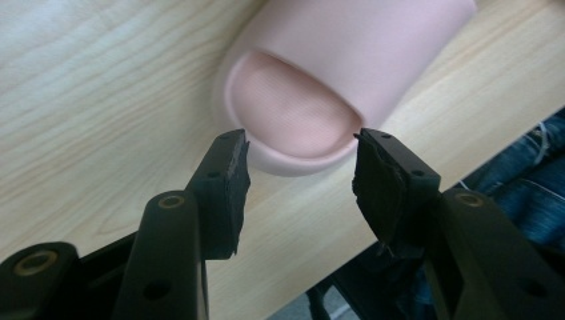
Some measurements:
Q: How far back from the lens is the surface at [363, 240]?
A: 233 mm.
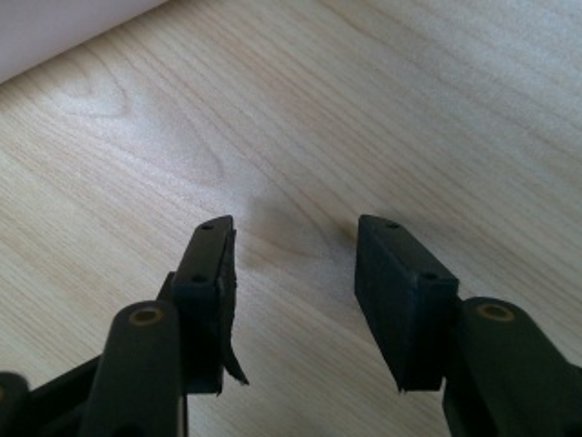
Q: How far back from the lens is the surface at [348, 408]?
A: 125 mm.
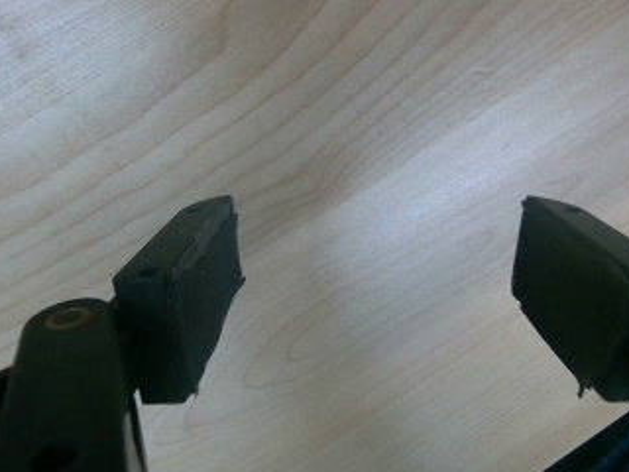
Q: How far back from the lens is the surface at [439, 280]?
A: 185 mm.
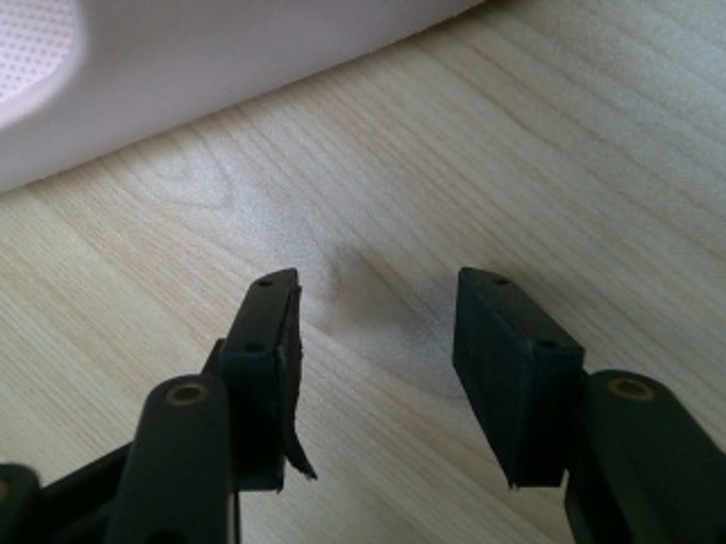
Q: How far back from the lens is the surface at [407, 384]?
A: 121 mm.
